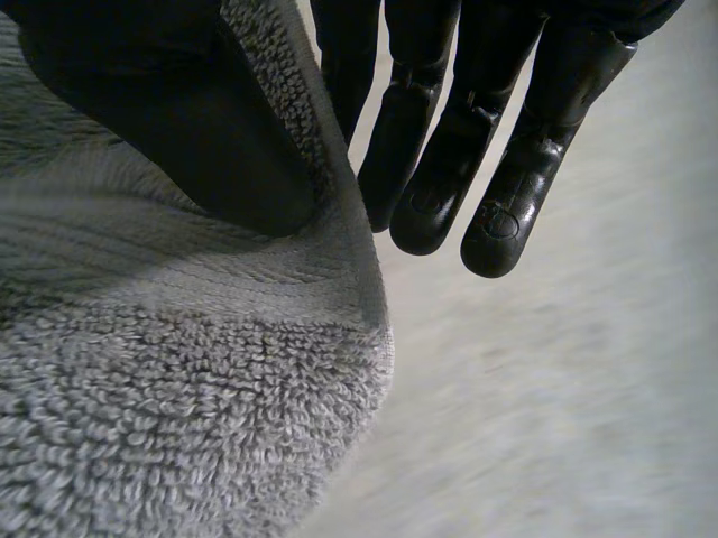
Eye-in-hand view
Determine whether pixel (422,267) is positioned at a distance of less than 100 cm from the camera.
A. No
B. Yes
B
